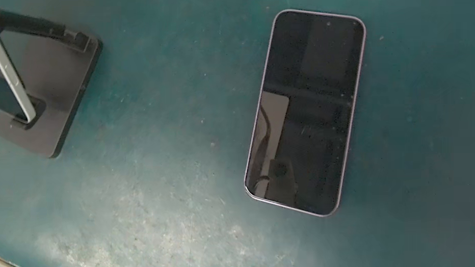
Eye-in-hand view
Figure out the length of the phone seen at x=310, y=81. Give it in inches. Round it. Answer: 6 in
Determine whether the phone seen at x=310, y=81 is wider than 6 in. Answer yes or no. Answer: no
